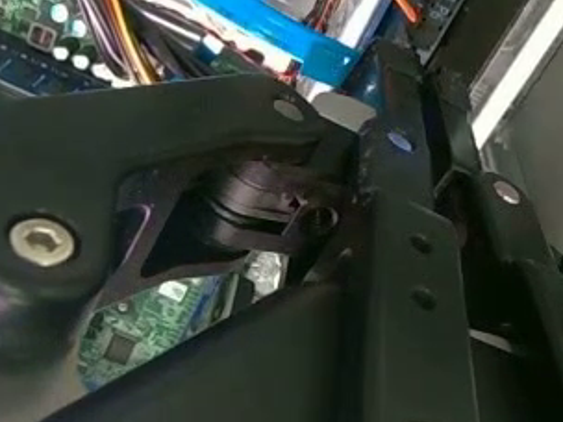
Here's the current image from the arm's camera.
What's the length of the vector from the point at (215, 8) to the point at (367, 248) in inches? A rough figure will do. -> Measured in 3D, the distance from the point at (215, 8) to the point at (367, 248) is 4 inches.
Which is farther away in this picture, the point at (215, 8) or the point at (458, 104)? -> When the point at (215, 8) and the point at (458, 104) are compared by camera distance, the farther is the point at (215, 8).
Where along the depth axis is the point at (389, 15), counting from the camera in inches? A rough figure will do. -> The point at (389, 15) appears at a camera distance of 7 inches.
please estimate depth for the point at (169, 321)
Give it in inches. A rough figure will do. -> Measured from the camera, the point at (169, 321) is 16 inches away.
